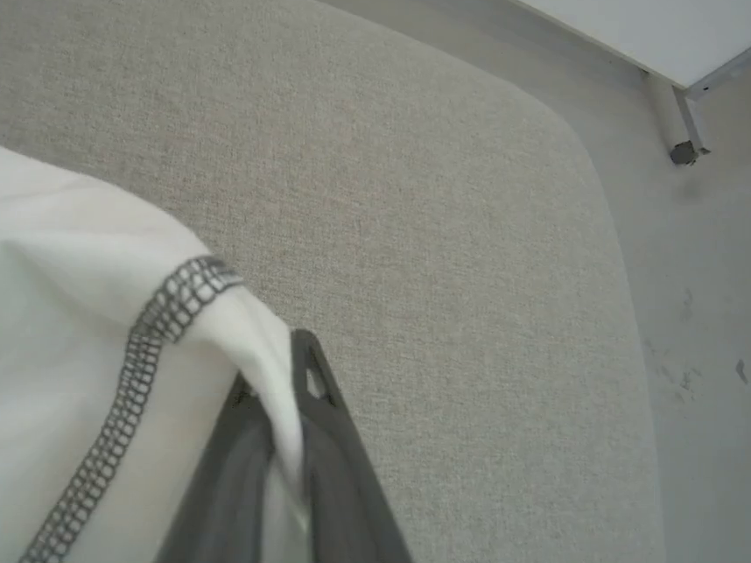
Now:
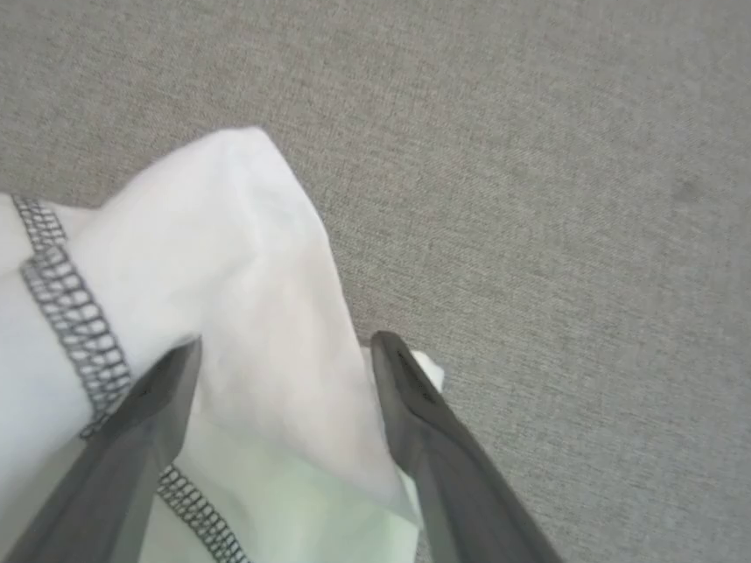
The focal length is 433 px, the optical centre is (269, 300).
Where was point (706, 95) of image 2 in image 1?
[282, 216]
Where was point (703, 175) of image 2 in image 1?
[283, 282]
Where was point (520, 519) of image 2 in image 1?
on the gripper
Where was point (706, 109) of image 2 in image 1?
[282, 227]
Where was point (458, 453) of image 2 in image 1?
on the gripper
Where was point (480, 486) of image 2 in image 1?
on the gripper
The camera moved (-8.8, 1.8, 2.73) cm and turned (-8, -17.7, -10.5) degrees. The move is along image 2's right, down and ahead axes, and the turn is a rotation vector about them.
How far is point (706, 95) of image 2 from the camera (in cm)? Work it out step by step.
Same point in image 1: (282, 216)
Lens distortion: too large to triangulate
Depth by eye ≈ 15.3 cm
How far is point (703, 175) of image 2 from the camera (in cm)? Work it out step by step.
Same point in image 1: (283, 282)
Lens distortion: too large to triangulate
Depth by eye ≈ 14.9 cm
